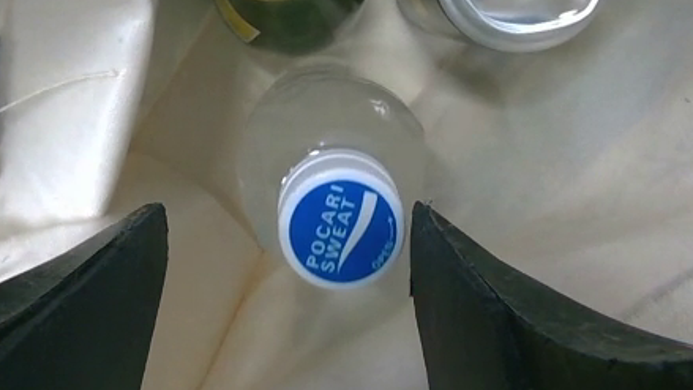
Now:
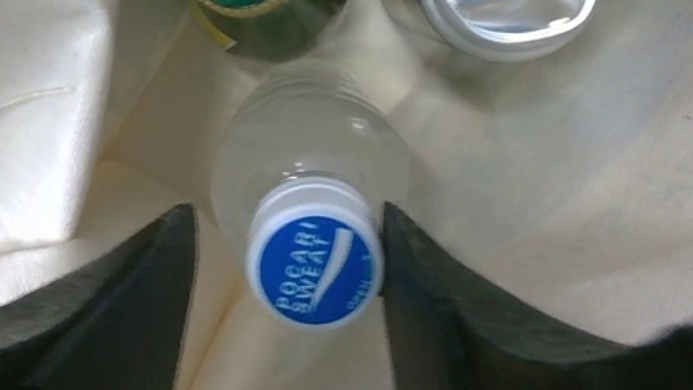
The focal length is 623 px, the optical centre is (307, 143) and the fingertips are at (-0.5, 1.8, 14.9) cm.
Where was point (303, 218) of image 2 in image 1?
[330, 182]
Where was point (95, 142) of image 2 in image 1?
[130, 125]
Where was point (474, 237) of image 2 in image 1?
[485, 221]
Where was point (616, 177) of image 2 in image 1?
[618, 158]
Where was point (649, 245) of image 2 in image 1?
[647, 216]
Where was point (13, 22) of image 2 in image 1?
[66, 8]
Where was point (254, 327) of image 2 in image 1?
[274, 308]
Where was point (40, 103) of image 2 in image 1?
[84, 86]
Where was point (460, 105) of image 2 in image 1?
[471, 100]
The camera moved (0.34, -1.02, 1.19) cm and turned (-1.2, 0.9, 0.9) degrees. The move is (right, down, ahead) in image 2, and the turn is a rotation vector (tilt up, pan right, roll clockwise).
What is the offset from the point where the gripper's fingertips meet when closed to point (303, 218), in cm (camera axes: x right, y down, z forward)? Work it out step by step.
Same point in image 1: (330, 182)
Lens distortion: small
Without the rotation = (330, 182) rotated by (1.2, -0.9, -0.9) degrees = (321, 169)
Parallax in y = 169 - 218 = -49 px
Pixels from centre = 169 - 143 = 26 px
Depth = (focal length × move down - pixels from centre × move ahead) / parallax = (623 × (-1.02) - 26 × 1.19) / (-49) = (-635.46 - 30.94) / (-49) = -666.4 / (-49) = 13.6 cm
Right of the camera = (x - centre x) × depth / focal length = (303 - 307) × 13.6 / 623 = -0.1 cm
Down from the camera = (y - centre y) × depth / focal length = (218 - 143) × 13.6 / 623 = 1.6 cm
Offset = (right, down, depth) - fingertips = (-0.1, 1.6, 13.6) - (-0.5, 1.8, 14.9) = (0.4, -0.2, -1.3) cm
Is that point where the fingertips would close? maybe
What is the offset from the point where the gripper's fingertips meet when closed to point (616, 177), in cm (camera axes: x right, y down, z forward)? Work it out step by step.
Same point in image 1: (618, 158)
Lens distortion: small
Without the rotation = (618, 158) rotated by (1.2, -0.9, -0.9) degrees = (606, 140)
Parallax in y = 140 - 177 = -37 px
Pixels from centre = 140 - 143 = -3 px
Depth = (focal length × move down - pixels from centre × move ahead) / parallax = (623 × (-1.02) - (-3) × 1.19) / (-37) = (-635.46 - (-3.57)) / (-37) = -631.89 / (-37) = 17.1 cm
Right of the camera = (x - centre x) × depth / focal length = (616 - 307) × 17.1 / 623 = 8.5 cm
Down from the camera = (y - centre y) × depth / focal length = (177 - 143) × 17.1 / 623 = 0.9 cm
Offset = (right, down, depth) - fingertips = (8.5, 0.9, 17.1) - (-0.5, 1.8, 14.9) = (9.0, -0.9, 2.2) cm
Is that point where the fingertips would close? no
